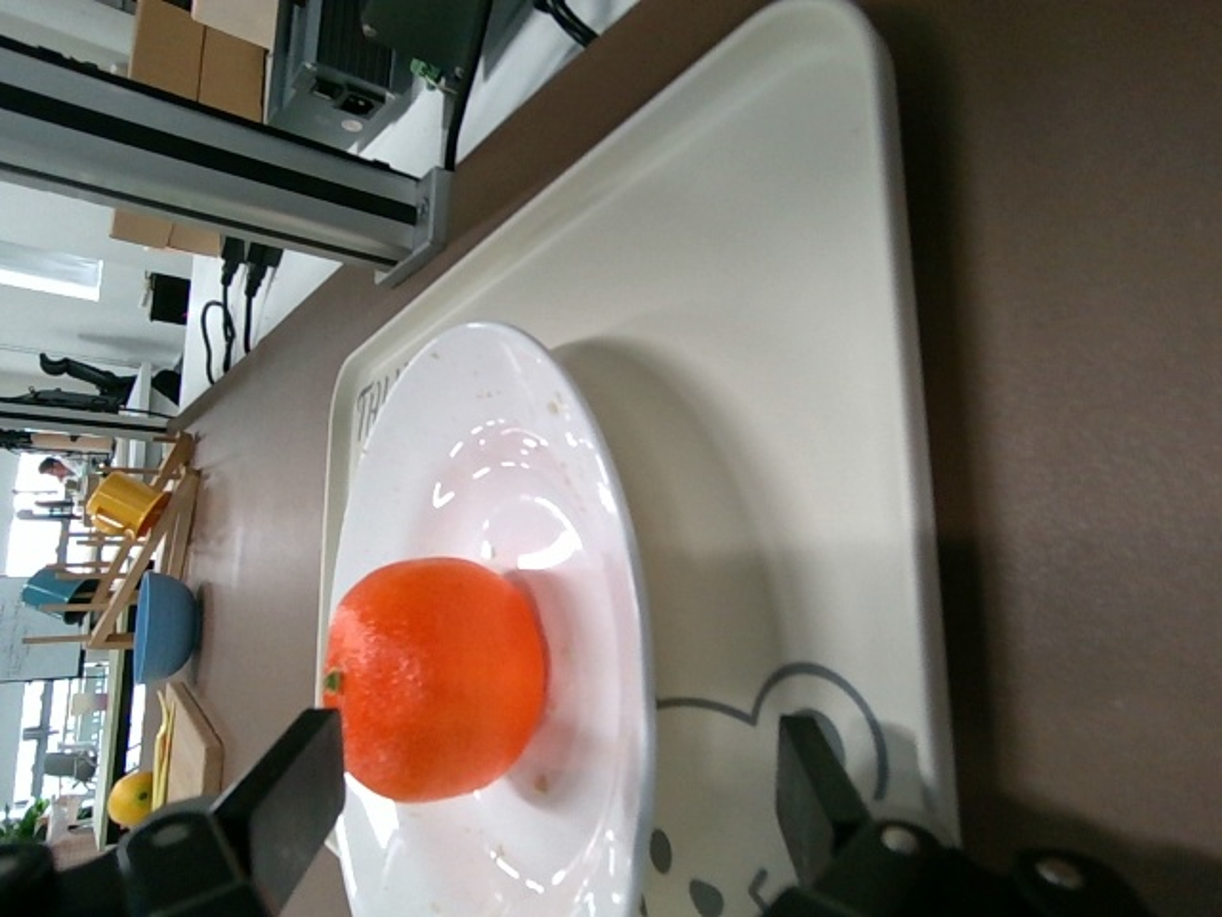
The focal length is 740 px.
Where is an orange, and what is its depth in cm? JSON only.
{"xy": [434, 677], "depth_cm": 20.4}
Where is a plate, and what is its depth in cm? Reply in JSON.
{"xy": [485, 467], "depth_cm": 26.0}
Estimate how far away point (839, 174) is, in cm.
17.0
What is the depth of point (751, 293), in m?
0.19
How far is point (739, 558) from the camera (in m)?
0.18
